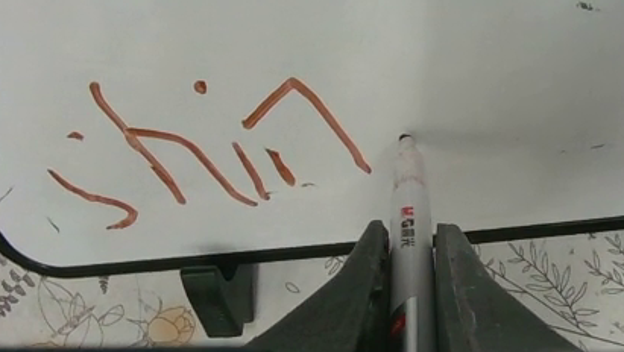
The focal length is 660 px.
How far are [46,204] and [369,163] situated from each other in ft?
0.382

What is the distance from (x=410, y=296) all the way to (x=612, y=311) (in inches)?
5.54

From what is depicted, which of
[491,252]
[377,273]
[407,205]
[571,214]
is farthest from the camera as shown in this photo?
[491,252]

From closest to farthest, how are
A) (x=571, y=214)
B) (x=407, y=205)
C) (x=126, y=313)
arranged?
(x=407, y=205) < (x=571, y=214) < (x=126, y=313)

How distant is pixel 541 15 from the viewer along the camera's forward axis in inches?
6.66

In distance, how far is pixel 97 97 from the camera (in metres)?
0.214

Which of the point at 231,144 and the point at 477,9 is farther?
the point at 231,144

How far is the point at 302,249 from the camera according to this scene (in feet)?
0.781

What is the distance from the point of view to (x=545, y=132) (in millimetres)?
190

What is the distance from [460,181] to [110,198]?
12.0 centimetres

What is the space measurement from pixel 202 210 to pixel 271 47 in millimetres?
70

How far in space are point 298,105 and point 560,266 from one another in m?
0.113

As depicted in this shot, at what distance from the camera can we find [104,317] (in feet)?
0.898

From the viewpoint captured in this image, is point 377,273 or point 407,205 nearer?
point 377,273

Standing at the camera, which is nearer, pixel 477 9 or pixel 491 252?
pixel 477 9

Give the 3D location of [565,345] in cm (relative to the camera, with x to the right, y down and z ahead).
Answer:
(3.2, 2.2, 8.0)

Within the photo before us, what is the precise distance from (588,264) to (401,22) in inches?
4.61

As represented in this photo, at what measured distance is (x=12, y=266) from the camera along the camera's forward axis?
0.291 m

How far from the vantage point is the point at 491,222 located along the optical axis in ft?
0.705

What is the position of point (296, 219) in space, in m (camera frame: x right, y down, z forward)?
(-0.004, 0.015, 0.231)

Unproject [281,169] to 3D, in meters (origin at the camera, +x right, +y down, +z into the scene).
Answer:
(-0.009, -0.002, 0.218)

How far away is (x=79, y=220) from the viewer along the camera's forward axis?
24.9cm

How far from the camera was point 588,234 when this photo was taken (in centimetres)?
23.0
